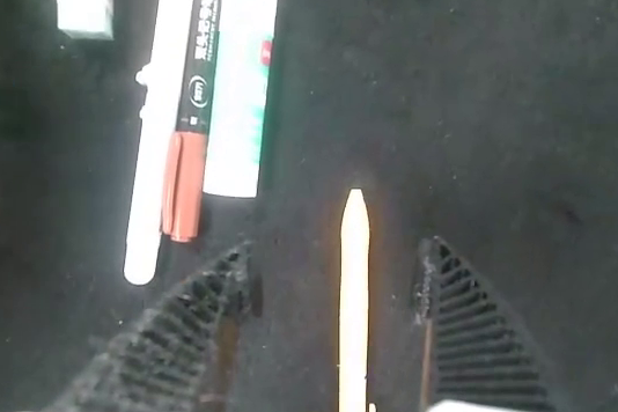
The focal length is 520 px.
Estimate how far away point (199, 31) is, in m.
0.190
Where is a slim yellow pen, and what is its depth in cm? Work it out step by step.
Location: (354, 303)
Opposite edges: (338, 332), (368, 332)
Size in the image = 368 − 338 = 30 px
True size ≈ 1.2 cm
Distance from the camera = focal length × true size / size in the image = 520 × 1.2 / 30 = 20.8 cm
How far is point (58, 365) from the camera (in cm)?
20.0
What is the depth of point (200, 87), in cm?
19.0
